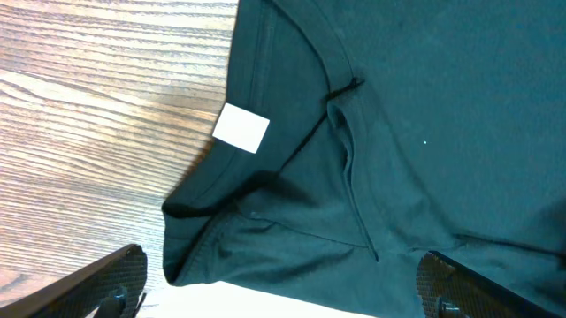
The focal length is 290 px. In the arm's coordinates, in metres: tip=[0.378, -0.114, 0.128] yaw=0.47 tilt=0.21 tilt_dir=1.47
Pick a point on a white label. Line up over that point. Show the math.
White label: pixel (240, 127)
Going straight down, the gripper lands at: (263, 154)
Gap right in the picture ≈ -0.017 m
Gap up in the picture ≈ 0.022 m
Picture right, in the arm's axes = (cos(yaw), sin(yaw)) = (cos(0.47), sin(0.47)) = (0.892, 0.453)
Picture up, in the arm's axes = (-sin(yaw), cos(yaw)) = (-0.453, 0.892)
Move = gap right × picture right + gap up × picture up = -0.017 × (0.892, 0.453) + 0.022 × (-0.453, 0.892) = (-0.025, 0.012) m
Goal = tip + move = (0.378, -0.114) + (-0.025, 0.012) = (0.353, -0.102) m
Length of the move = √((-0.025)² + 0.012²) = 0.028 m
Lined up before moving (within 0.02 m)? 0.028 ≥ 0.02, so no
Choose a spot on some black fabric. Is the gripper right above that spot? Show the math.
Black fabric: pixel (405, 166)
Going straight down, the gripper lands at: (263, 154)
Gap right in the picture ≈ 0.118 m
Gap up in the picture ≈ -0.011 m
Picture right, in the arm's axes = (cos(yaw), sin(yaw)) = (cos(0.47), sin(0.47)) = (0.892, 0.453)
Picture up, in the arm's axes = (-sin(yaw), cos(yaw)) = (-0.453, 0.892)
Move = gap right × picture right + gap up × picture up = 0.118 × (0.892, 0.453) + (-0.011) × (-0.453, 0.892) = (0.110, 0.044) m
Goal = tip + move = (0.378, -0.114) + (0.110, 0.044) = (0.488, -0.070) m
Length of the move = √(0.110² + 0.044²) = 0.118 m
Lined up (within 0.02 m)? 0.118 ≥ 0.02, so no
